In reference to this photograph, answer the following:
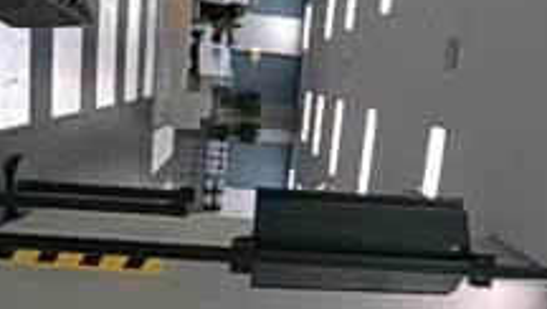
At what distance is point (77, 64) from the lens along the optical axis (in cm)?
357.7

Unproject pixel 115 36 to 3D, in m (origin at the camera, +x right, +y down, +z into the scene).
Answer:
(-1.266, -0.940, 4.498)

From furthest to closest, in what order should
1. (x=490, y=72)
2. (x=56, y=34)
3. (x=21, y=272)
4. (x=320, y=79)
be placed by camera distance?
(x=320, y=79) > (x=490, y=72) > (x=56, y=34) > (x=21, y=272)

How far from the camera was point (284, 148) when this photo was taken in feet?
37.70

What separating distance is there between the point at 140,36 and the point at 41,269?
351.6cm

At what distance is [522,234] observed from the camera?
297.4cm

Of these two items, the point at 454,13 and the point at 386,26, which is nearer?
the point at 454,13

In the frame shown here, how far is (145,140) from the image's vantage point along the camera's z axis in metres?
6.21

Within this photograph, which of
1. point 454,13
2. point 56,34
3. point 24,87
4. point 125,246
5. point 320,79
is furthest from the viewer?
point 320,79

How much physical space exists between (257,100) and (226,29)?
1863mm

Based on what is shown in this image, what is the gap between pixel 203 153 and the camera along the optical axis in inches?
437.74

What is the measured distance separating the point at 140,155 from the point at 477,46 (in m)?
3.60

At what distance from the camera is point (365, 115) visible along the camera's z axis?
7.14 meters

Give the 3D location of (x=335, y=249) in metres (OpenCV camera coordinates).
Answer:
(0.197, 0.302, 1.716)

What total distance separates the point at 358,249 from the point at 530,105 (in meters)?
1.89

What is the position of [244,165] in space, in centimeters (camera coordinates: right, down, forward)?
(-61.1, 25.5, 1168.7)

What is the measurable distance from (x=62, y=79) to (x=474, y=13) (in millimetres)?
2889

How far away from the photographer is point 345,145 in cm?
798.1

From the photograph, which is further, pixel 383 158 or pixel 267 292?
pixel 383 158

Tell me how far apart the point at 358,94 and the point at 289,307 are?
5638mm

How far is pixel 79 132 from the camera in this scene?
3.72 meters

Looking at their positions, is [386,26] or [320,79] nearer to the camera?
[386,26]

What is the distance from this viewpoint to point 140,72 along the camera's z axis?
560.0cm
